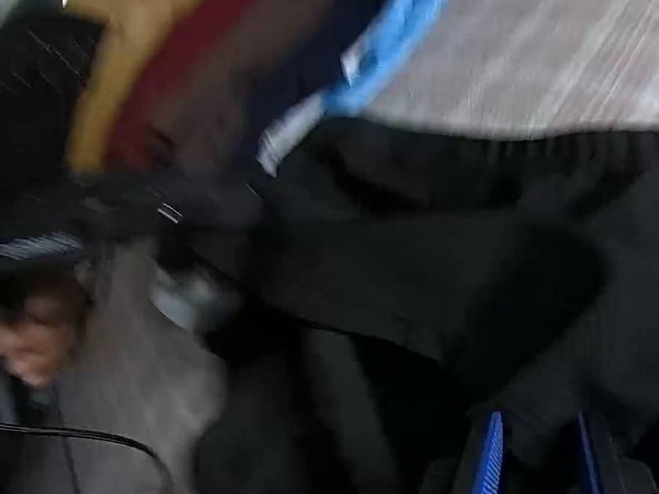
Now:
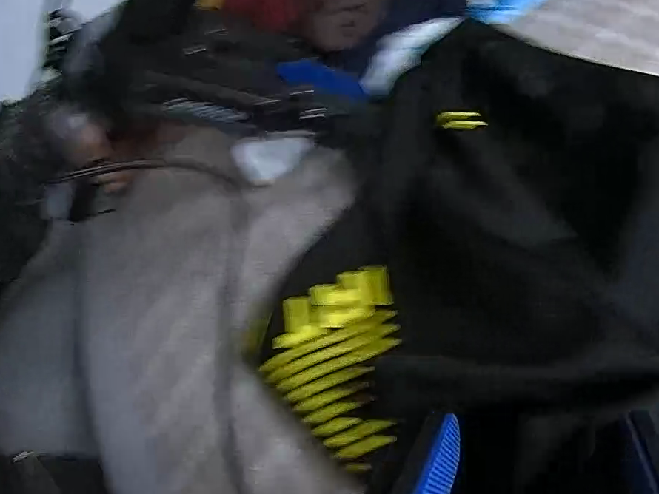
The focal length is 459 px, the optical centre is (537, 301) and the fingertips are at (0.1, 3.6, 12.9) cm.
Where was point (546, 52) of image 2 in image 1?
[413, 133]
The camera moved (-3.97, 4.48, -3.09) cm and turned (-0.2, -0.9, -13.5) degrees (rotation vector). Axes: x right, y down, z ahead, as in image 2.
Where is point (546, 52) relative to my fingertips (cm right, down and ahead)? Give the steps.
Same point in image 1: (413, 133)
Lens distortion: too large to triangulate
Estimated depth: about 23.2 cm
Right of the camera: about 0.5 cm
Down from the camera: about -14.1 cm
Offset = (right, down, depth) - fingertips = (0.5, -14.1, 23.2) - (0.1, 3.6, 12.9) = (0.4, -17.7, 10.3) cm
If I closed now, would that point be between the fingertips? no
